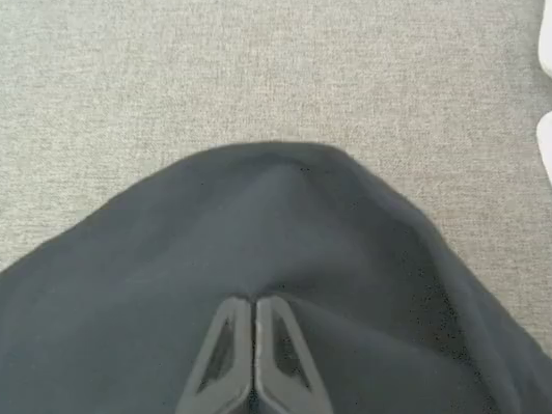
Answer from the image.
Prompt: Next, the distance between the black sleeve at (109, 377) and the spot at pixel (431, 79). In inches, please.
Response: Looks like 7.8 in.

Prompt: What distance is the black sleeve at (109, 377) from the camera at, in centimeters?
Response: Looks like 16.5 cm.

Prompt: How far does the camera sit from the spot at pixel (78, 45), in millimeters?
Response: About 283 mm from the camera.

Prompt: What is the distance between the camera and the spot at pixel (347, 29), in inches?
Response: About 11.0 in.

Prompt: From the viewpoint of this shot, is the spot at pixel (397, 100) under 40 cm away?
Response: Yes

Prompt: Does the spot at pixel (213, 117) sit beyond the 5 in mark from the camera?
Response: Yes

